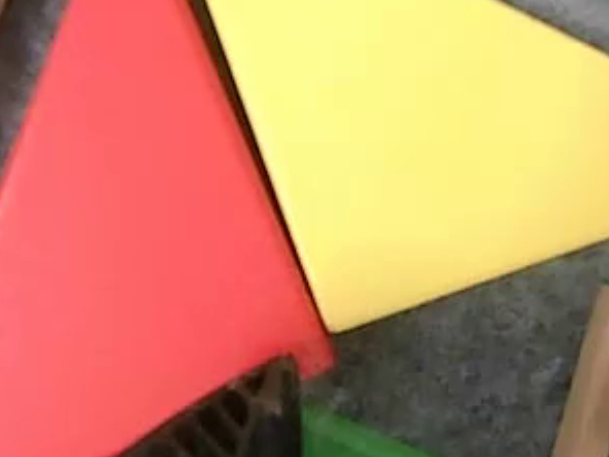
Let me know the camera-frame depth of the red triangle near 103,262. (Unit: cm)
12.3 centimetres or so.

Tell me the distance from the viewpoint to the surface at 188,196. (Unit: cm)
Roughly 12.2 centimetres.

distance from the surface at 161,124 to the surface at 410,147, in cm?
Straight line: 3.3 centimetres.

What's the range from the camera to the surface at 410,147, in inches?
Maybe 4.9 inches.

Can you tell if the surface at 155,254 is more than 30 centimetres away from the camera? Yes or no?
no

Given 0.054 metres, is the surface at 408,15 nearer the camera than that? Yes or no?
no

